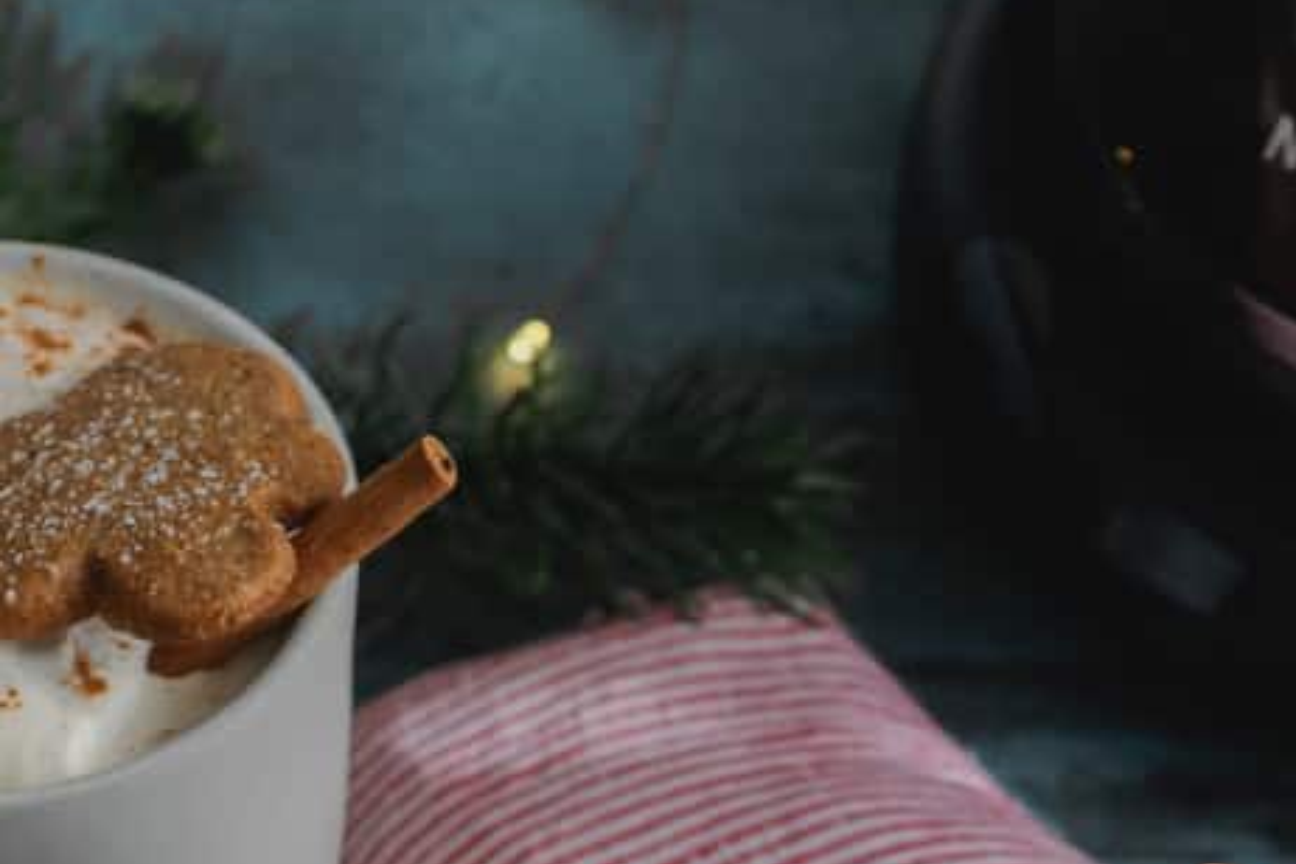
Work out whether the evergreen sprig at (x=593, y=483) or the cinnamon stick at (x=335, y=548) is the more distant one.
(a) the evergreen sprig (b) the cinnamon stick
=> a
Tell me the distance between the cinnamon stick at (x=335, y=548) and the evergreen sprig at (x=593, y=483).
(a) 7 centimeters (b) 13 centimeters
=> b
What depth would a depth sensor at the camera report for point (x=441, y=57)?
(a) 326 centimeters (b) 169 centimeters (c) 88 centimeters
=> c
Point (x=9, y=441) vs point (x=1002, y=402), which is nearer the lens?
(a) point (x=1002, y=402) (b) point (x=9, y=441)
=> b
